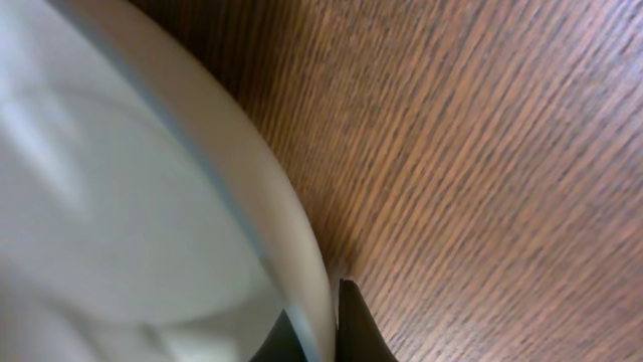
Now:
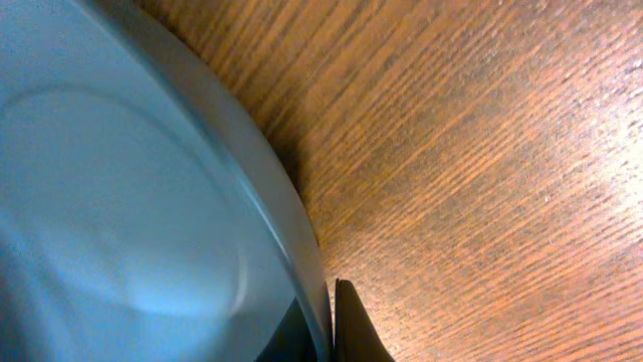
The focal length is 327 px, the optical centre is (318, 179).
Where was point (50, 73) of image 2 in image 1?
out of view
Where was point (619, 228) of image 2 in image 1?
out of view
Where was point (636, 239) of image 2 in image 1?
out of view
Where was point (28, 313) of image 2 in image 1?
out of view
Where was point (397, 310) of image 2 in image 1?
out of view
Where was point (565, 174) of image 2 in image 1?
out of view
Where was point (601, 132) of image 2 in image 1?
out of view
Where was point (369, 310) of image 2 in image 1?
out of view
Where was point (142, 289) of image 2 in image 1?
out of view
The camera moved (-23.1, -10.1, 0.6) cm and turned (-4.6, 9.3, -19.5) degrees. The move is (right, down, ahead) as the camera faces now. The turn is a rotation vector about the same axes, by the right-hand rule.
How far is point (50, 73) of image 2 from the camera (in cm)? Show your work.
Match in image 1: out of view, so can't triangulate
Depth by eye: about 10.3 cm
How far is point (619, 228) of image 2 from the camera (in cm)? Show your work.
Match in image 1: out of view, so can't triangulate
Depth by eye: about 8.5 cm
